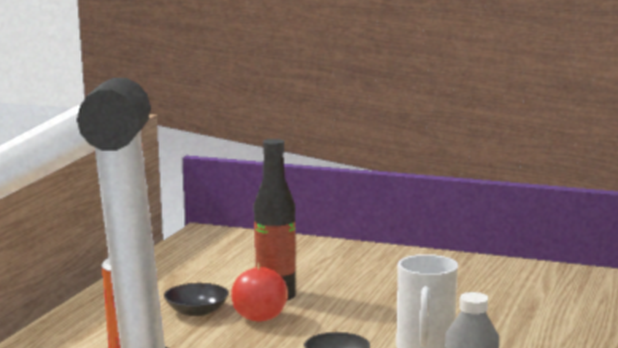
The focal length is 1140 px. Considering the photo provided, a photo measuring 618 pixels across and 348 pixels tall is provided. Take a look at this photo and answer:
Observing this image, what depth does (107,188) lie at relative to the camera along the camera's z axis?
1.013 metres

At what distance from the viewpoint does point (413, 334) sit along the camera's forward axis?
1.437m

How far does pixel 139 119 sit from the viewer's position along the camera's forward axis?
38.78 inches

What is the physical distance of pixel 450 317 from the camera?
1439 millimetres

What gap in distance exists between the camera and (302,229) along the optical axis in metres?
1.938

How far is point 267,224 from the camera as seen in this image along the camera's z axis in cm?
160.6
